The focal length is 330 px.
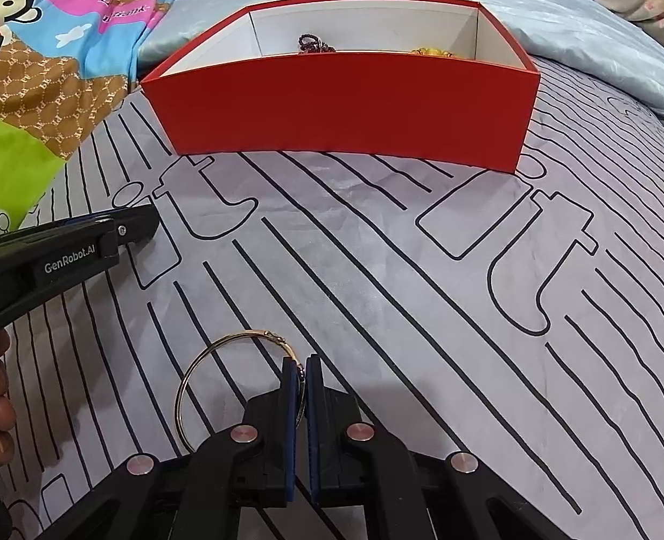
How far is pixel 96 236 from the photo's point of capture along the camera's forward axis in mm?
103

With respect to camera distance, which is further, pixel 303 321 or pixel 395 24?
pixel 395 24

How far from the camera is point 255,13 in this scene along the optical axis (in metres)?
0.260

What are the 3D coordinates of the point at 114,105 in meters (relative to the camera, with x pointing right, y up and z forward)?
(-0.283, 0.226, 0.338)

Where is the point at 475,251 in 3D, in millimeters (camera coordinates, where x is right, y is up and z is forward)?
(67, 9, 146)

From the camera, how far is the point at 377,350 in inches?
5.08

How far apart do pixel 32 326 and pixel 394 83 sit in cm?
26.2

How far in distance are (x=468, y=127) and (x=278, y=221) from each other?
4.42 inches

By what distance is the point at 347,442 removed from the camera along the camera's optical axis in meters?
0.072

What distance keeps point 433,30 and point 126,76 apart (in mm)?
387

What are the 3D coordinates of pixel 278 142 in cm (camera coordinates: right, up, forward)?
(-3.1, 7.8, 19.3)

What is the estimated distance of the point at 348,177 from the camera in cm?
17.9

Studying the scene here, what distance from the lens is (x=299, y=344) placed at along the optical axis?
13.4cm

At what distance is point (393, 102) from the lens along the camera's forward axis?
0.153 m

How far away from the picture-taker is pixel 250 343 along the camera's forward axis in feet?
0.448

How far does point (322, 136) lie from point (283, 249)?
2.90 inches

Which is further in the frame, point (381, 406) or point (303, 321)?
point (303, 321)

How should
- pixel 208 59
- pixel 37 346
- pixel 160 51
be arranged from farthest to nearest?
pixel 160 51
pixel 208 59
pixel 37 346

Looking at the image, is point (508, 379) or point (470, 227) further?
point (470, 227)

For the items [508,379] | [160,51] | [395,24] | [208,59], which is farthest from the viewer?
[160,51]

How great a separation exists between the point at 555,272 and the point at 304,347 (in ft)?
0.405

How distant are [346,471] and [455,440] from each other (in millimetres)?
61

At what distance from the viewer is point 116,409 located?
0.404 ft
